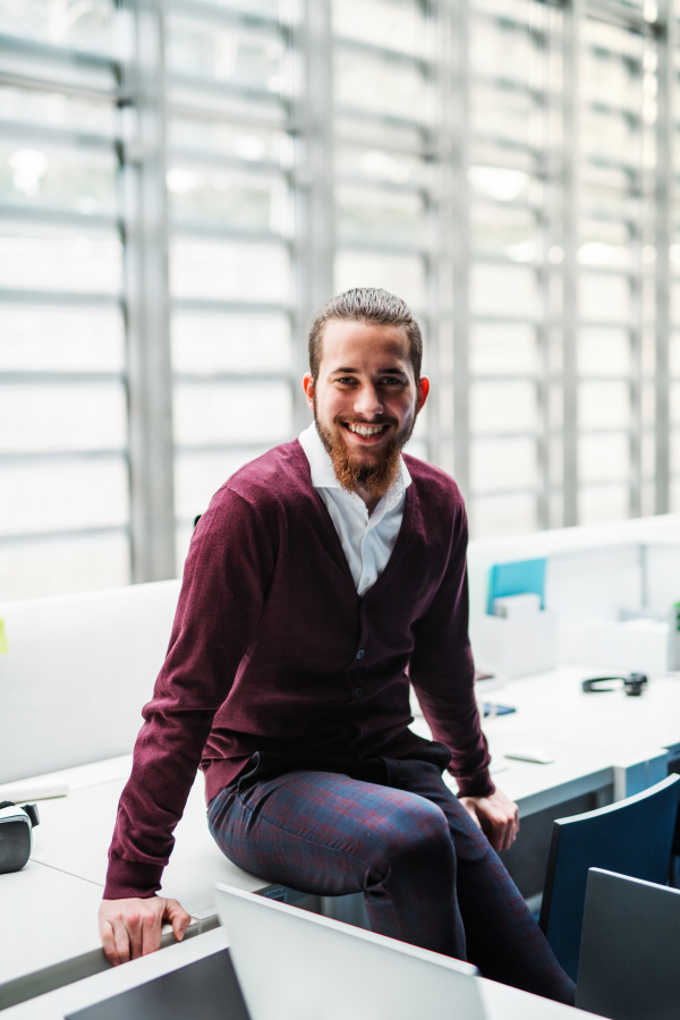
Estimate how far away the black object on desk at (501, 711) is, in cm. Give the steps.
Edges: (482, 710), (515, 707)
Actual size ≈ 8.8 cm
Apparent size = √((515 − 482)² + (710 − 707)²) = 33 px
Focal length ≈ 1010 px
Depth = focal length × actual size / apparent size = 1010 × 8.8 / 33 = 269.3 cm
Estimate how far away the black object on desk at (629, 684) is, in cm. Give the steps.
Edges: (582, 684), (646, 684)
Actual size ≈ 18.1 cm
Apparent size = 646 − 582 = 64 px
Depth = focal length × actual size / apparent size = 1010 × 18.1 / 64 = 285.6 cm
